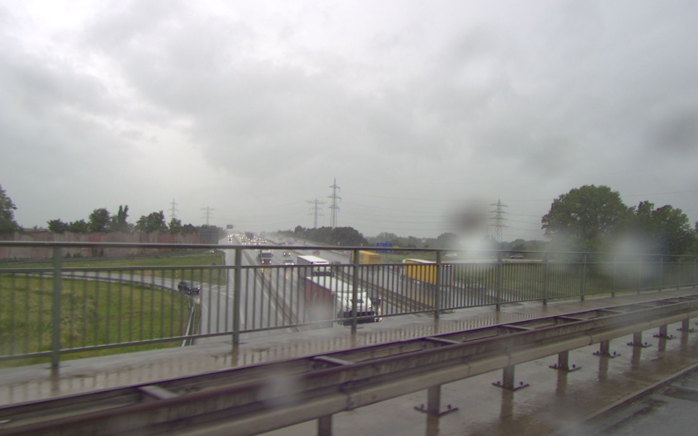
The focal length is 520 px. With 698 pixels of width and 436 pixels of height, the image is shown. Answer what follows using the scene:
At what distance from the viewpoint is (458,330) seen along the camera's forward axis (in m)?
8.67

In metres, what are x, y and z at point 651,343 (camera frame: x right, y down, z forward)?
(4.56, 1.84, 8.23)

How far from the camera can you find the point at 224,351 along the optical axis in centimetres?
3491

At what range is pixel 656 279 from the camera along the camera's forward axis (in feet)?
64.4

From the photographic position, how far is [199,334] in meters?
40.2

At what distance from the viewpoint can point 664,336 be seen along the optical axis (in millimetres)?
9083

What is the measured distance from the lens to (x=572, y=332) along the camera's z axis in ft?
19.4

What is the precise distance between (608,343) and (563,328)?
2524 mm

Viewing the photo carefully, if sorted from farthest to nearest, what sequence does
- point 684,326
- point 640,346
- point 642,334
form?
1. point 684,326
2. point 642,334
3. point 640,346

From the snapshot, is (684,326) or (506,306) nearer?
(684,326)

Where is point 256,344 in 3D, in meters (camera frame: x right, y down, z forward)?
(-6.61, 8.62, 36.17)

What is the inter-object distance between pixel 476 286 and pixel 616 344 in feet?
11.5

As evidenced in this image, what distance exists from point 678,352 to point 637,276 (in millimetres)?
11584

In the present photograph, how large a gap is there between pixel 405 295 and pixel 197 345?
30.0m

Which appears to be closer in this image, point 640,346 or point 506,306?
point 640,346

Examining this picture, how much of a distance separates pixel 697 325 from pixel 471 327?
4.56 m

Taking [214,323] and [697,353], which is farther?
[697,353]

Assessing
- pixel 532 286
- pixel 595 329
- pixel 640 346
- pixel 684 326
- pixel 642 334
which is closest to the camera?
pixel 595 329

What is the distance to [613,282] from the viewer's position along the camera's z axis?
1671 centimetres

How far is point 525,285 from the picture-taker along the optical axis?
12.9 m

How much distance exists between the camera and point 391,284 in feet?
30.8

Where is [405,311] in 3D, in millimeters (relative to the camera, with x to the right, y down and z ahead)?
(1007, 1635, 9516)

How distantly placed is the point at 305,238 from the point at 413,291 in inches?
104
